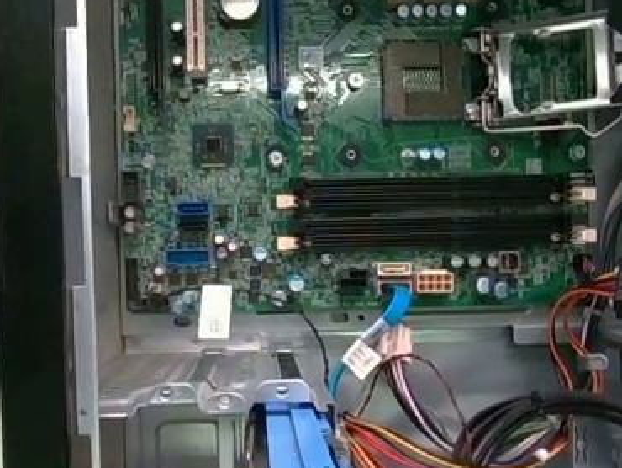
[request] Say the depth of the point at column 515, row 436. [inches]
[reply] about 12.6 in
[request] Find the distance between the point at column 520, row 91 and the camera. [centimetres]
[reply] about 35.8 cm
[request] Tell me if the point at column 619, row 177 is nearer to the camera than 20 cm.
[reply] nope
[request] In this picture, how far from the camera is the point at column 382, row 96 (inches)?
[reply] about 13.9 in
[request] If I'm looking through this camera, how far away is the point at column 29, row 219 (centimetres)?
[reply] about 18.5 cm
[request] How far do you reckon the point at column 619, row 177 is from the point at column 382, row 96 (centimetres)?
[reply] about 13.7 cm
